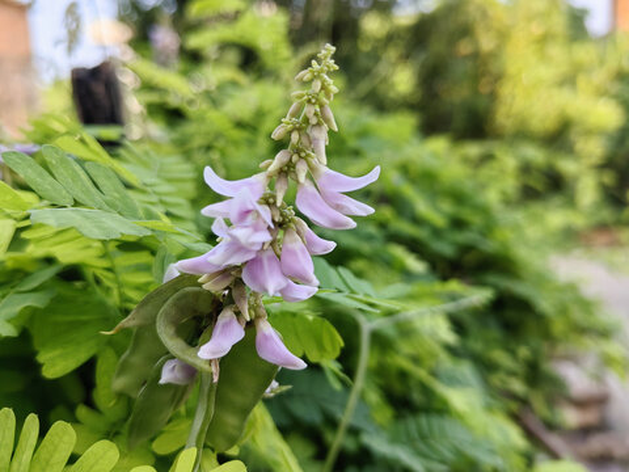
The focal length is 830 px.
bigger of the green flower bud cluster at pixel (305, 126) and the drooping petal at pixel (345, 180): green flower bud cluster
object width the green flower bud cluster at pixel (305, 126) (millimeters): 18
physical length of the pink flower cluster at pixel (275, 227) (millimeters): 112
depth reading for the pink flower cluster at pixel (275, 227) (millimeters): 263
